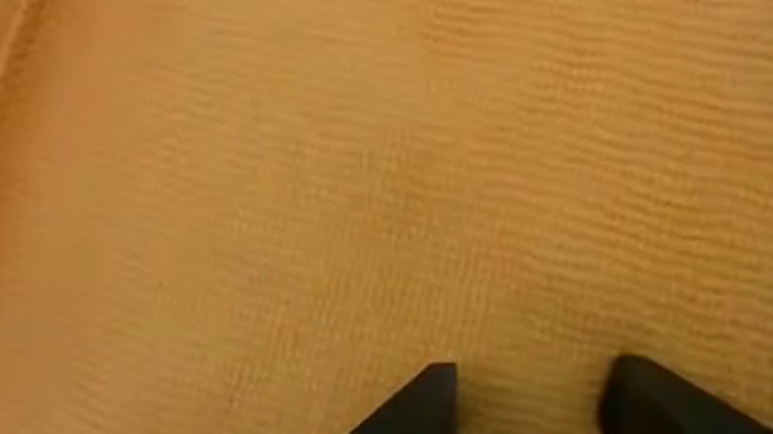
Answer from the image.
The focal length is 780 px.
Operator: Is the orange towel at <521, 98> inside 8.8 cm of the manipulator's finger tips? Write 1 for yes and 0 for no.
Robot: 1
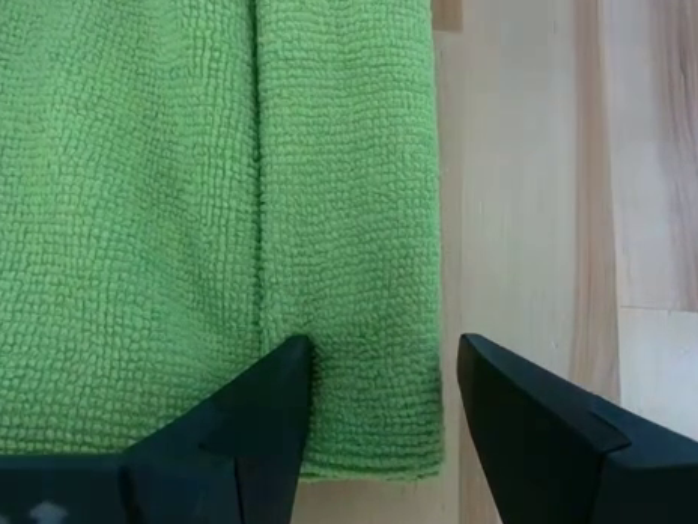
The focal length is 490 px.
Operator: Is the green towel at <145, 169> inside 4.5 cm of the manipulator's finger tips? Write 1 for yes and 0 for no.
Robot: 0
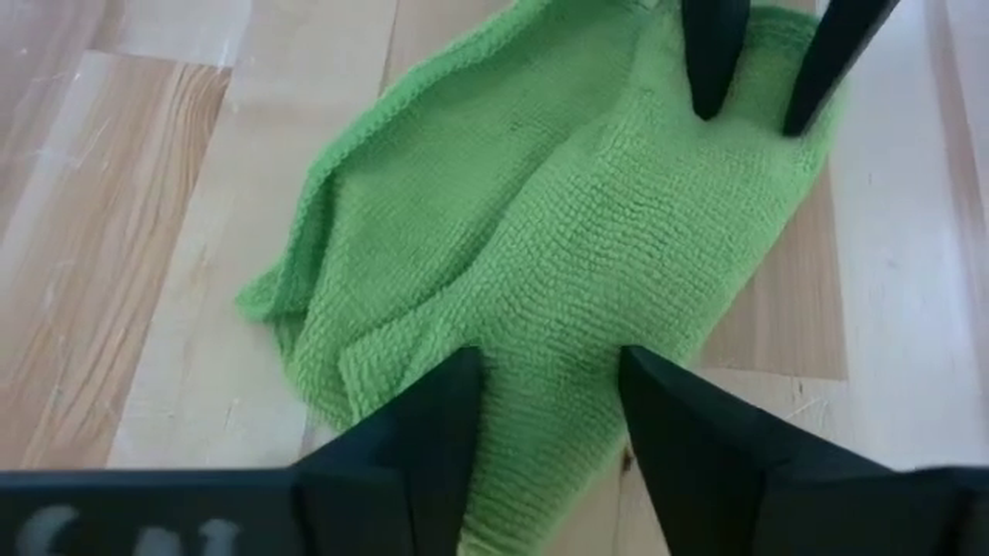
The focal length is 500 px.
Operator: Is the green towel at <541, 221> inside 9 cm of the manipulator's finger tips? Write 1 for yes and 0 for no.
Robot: 1
